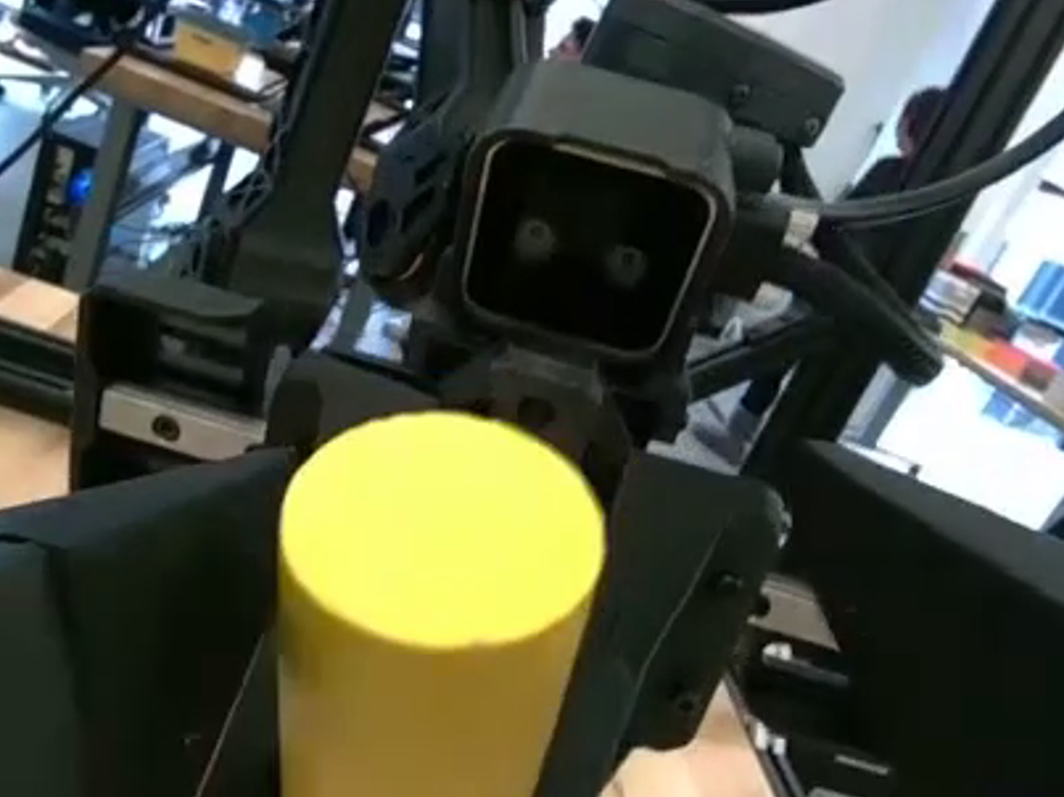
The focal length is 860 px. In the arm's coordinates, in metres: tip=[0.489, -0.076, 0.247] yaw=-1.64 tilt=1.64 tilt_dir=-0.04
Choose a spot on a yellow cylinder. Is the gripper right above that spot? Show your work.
Yellow cylinder: pixel (434, 642)
Spot straight below the gripper: below the picture
Gap right in the picture ~ -0.013 m
Gap up in the picture ~ -0.039 m (measured in the arm's xy plane; from this camera angle, the point appears above the landing spot)
Picture right, in the arm's axes = (cos(yaw), sin(yaw)) = (cos(-1.64), sin(-1.64)) = (-0.069, -0.998)
Picture up, in the arm's axes = (-sin(yaw), cos(yaw)) = (0.998, -0.069)
Move = gap right * picture right + gap up * picture up = -0.013 * (-0.069, -0.998) + (-0.039) * (0.998, -0.069) = (-0.038, 0.016) m
Target = tip + move = (0.489, -0.076) + (-0.038, 0.016) = (0.451, -0.060) m
Length of the move = sqrt((-0.038)**2 + 0.016**2) = 0.041 m
Lined up (within 0.02 m)? 0.041 >= 0.02, so no
